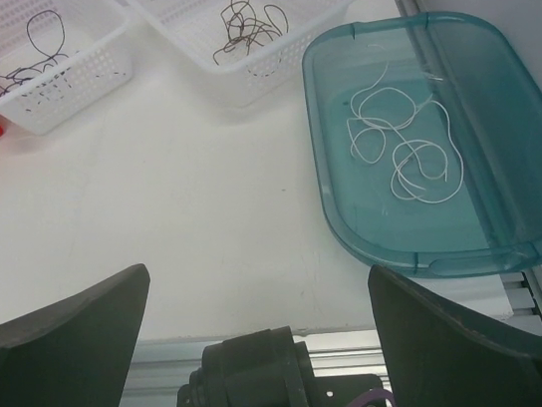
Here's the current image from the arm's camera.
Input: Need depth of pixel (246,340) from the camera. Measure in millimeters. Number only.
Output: 267
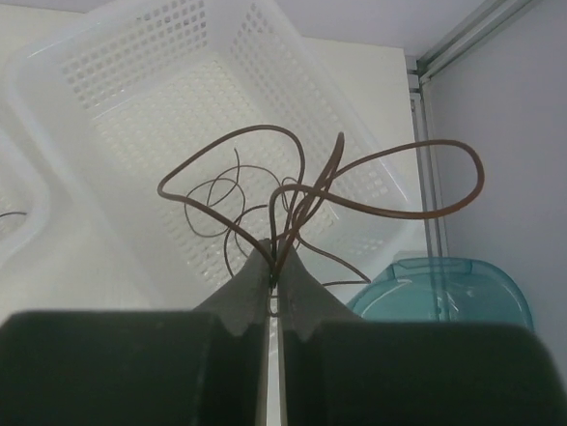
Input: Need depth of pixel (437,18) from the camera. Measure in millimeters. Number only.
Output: 554
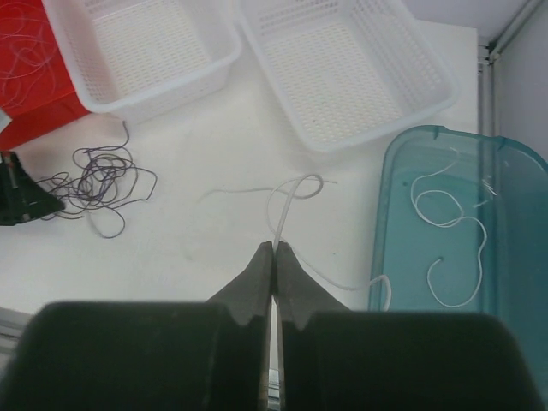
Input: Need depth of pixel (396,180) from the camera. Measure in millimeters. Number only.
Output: 582
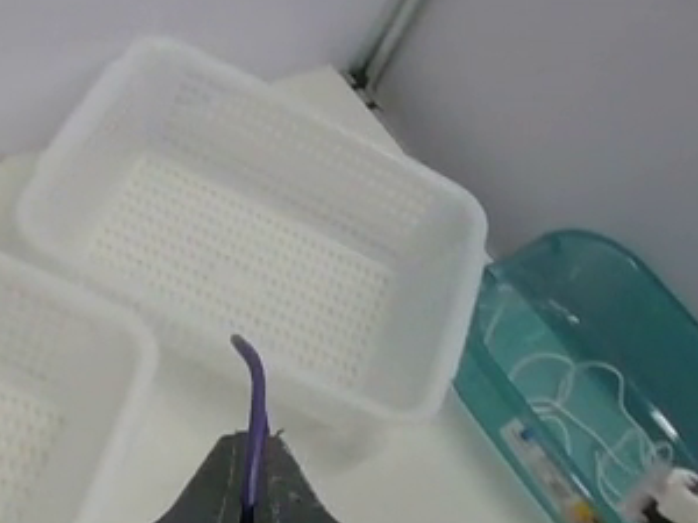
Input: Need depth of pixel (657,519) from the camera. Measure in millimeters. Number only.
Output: 497
